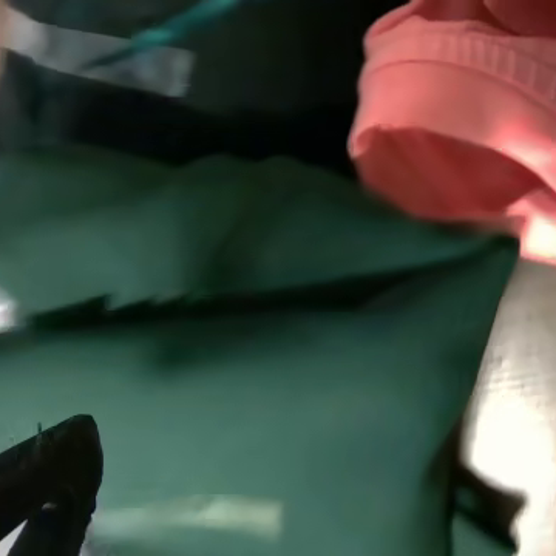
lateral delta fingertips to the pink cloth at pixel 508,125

Right: 0.038 meters

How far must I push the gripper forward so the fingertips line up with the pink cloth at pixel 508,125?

Around 0.053 meters

